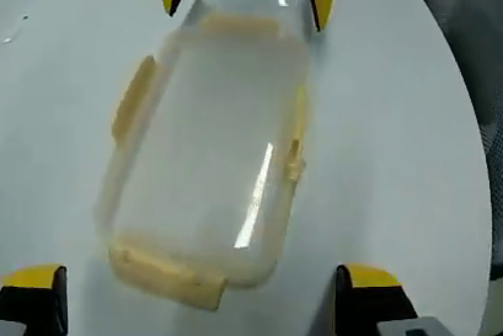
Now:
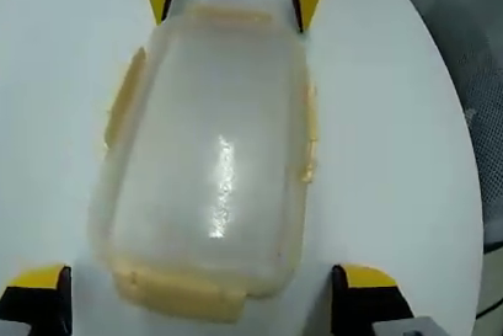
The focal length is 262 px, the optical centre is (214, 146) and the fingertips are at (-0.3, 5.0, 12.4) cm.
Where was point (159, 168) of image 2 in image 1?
[162, 164]
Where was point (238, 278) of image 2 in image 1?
[220, 266]
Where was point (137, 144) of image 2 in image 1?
[144, 144]
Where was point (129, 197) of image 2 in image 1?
[133, 189]
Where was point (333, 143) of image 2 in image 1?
[340, 149]
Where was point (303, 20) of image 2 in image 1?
[319, 18]
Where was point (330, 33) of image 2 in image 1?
[345, 39]
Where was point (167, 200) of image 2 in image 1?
[166, 193]
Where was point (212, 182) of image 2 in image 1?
[207, 178]
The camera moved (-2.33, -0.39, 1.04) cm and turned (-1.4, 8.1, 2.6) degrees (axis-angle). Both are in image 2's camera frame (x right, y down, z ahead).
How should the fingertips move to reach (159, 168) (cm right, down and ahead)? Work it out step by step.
Same point in image 1: (162, 164)
Lens distortion: small
Without the rotation = (162, 164) rotated by (1.4, -8.1, -2.6) degrees = (123, 161)
Disparity in x = 123 - 159 = -36 px
Pixels from centre = 123 - 214 = -91 px
Depth = (focal length * move right - pixels from centre * move ahead) / disparity = (262 * (-2.33) - (-91) * 1.04) / (-36) = (-610.46 - (-94.64)) / (-36) = -515.82 / (-36) = 14.3 cm
Right of the camera = (x - centre x) * depth / focal length = (159 - 214) * 14.3 / 262 = -3.0 cm
Down from the camera = (y - centre y) * depth / focal length = (168 - 146) * 14.3 / 262 = 1.2 cm
Offset = (right, down, depth) - fingertips = (-3.0, 1.2, 14.3) - (-0.3, 5.0, 12.4) = (-2.7, -3.8, 1.9) cm
Between the fingers? no
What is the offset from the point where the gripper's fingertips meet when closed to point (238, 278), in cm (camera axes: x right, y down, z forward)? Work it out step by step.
Same point in image 1: (220, 266)
Lens distortion: noticeable, but triangulation still works here
Without the rotation = (220, 266) rotated by (1.4, -8.1, -2.6) degrees = (188, 259)
Disparity in x = 188 - 238 = -50 px
Pixels from centre = 188 - 214 = -26 px
Depth = (focal length * move right - pixels from centre * move ahead) / disparity = (262 * (-2.33) - (-26) * 1.04) / (-50) = (-610.46 - (-27.04)) / (-50) = -583.42 / (-50) = 11.7 cm
Right of the camera ~ 1.2 cm
Down from the camera ~ 6.5 cm
Offset = (right, down, depth) - fingertips = (1.2, 6.5, 11.7) - (-0.3, 5.0, 12.4) = (1.5, 1.5, -0.7) cm
Between the fingers? maybe
